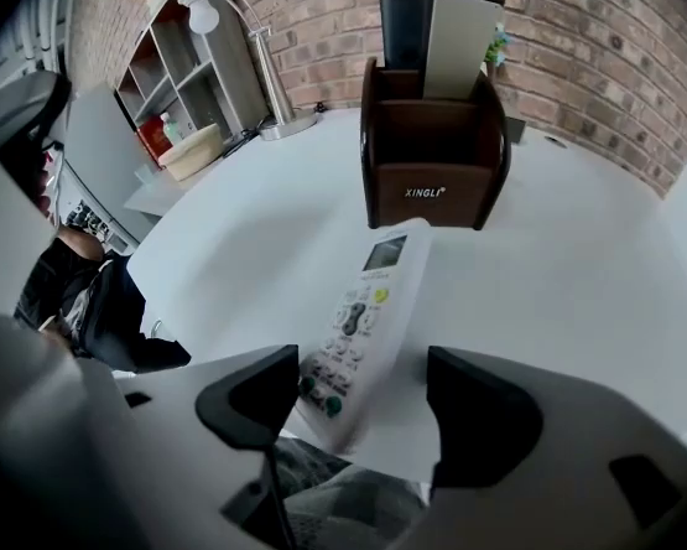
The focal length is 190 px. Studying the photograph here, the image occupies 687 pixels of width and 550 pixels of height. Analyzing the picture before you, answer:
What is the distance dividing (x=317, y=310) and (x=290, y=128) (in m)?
0.423

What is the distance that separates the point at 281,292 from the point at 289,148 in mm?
312

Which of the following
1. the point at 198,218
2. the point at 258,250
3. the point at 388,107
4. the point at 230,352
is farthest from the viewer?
the point at 198,218

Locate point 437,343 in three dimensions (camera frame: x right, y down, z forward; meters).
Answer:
(0.058, 0.044, 0.107)

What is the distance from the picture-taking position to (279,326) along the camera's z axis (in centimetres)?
13.5

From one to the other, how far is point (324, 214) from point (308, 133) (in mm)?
294

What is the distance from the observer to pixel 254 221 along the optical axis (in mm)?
207

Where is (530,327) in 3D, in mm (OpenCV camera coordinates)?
(127, 40, 92)

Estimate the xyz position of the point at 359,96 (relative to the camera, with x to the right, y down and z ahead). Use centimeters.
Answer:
(3.3, -47.5, 37.4)

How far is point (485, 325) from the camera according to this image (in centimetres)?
10.3

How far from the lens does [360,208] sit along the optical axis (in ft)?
0.589

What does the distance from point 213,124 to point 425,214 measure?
0.696m

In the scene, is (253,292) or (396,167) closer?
(396,167)

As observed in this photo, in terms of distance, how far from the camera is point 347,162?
0.772ft

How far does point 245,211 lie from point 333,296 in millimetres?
176

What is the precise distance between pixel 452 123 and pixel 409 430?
0.696ft

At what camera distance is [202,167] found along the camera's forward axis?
44.5cm

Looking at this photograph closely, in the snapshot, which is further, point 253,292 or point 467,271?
point 253,292

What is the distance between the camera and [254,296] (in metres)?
0.152

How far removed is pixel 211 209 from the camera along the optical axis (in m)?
0.250

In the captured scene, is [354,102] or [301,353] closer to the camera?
[301,353]

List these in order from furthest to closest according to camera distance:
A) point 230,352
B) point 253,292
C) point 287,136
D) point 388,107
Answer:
point 287,136 > point 253,292 > point 230,352 > point 388,107

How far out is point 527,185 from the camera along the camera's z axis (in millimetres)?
153
